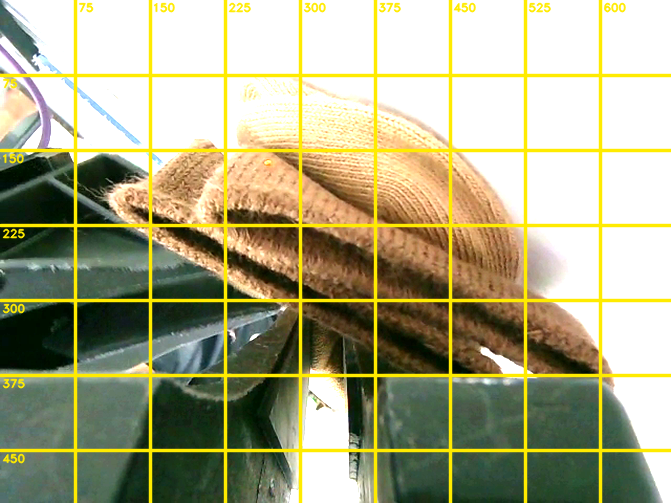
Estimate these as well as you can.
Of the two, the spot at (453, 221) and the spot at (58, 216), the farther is the spot at (58, 216).
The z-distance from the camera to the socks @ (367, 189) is 0.076 meters.
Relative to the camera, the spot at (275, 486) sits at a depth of 0.078 meters.
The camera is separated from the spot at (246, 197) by 0.071 meters.
